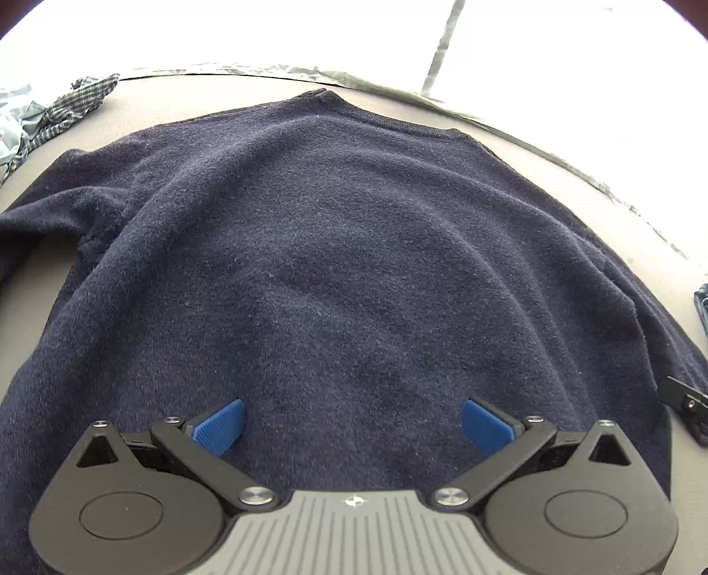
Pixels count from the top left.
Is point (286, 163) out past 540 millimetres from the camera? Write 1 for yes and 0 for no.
0
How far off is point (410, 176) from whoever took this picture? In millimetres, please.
Maybe 311 millimetres.
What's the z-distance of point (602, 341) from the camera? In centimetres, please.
I'd say 23.7 centimetres.
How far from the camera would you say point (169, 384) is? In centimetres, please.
About 17.1 centimetres.
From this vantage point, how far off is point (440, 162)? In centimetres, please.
I'd say 34.4 centimetres.
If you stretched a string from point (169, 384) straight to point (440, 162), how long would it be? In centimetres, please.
approx 35.2 centimetres
